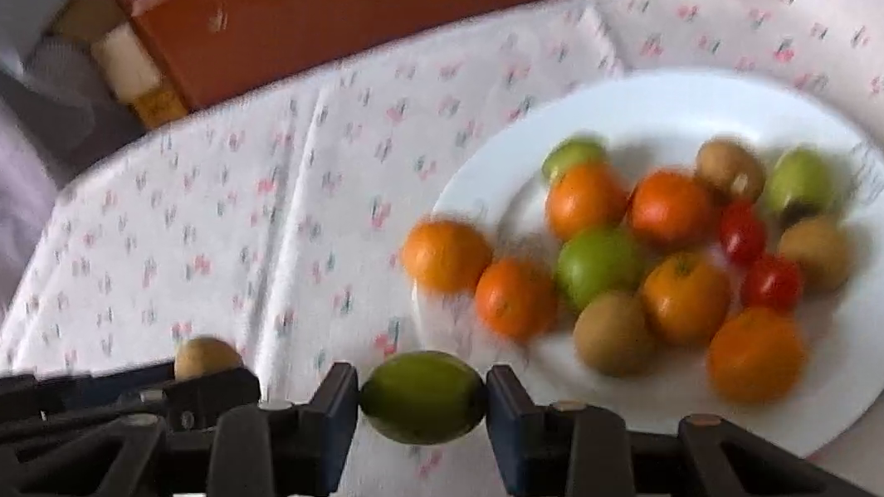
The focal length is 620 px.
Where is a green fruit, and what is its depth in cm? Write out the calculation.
Pixel: (424, 396)
Endpoints: (417, 351), (427, 444)
Apparent size = sqrt((427 - 417)^2 + (444 - 351)^2) = 94 px
True size ≈ 2.2 cm
Depth = focal length * true size / apparent size = 620 * 2.2 / 94 = 14.5 cm
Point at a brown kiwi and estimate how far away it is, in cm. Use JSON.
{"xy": [728, 168], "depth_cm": 21.6}
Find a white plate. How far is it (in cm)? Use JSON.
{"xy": [655, 119], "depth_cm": 27.5}
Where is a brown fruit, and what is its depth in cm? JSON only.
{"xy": [613, 340], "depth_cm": 19.0}
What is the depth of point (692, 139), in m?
0.26
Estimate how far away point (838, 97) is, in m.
0.25
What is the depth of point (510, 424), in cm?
10.2
